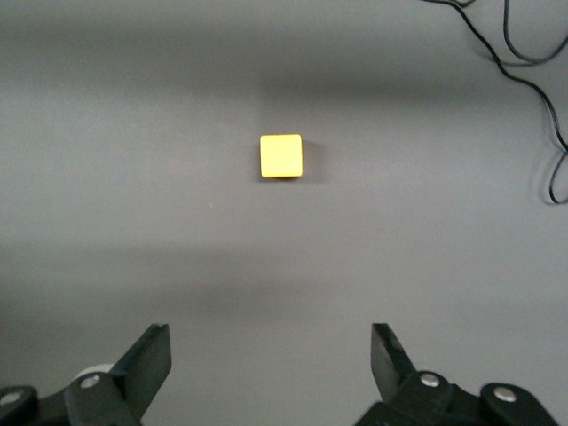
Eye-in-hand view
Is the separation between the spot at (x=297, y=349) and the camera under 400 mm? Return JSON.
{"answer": false}
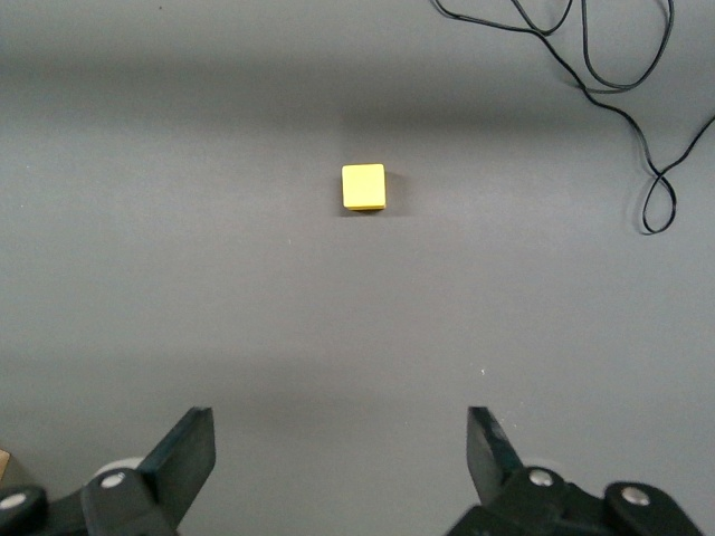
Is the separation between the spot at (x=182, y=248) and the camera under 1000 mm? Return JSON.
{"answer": true}
